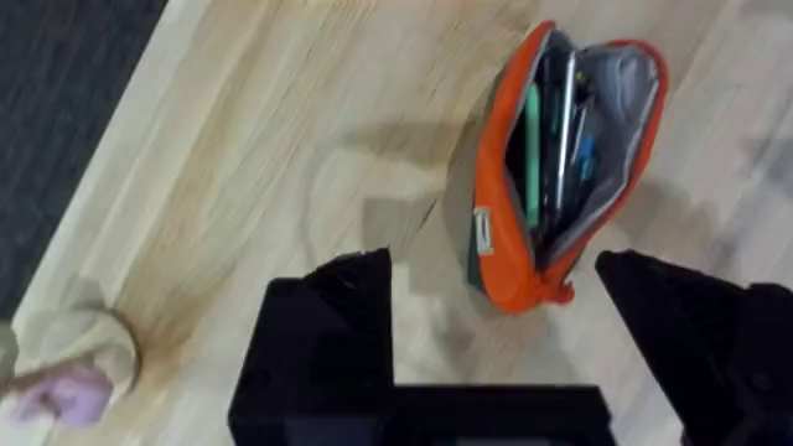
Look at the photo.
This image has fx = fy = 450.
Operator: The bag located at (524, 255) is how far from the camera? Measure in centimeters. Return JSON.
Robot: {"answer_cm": 31.6}
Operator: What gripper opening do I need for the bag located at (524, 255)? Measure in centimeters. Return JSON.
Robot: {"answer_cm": 10.5}
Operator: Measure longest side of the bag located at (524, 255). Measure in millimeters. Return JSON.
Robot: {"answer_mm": 219}
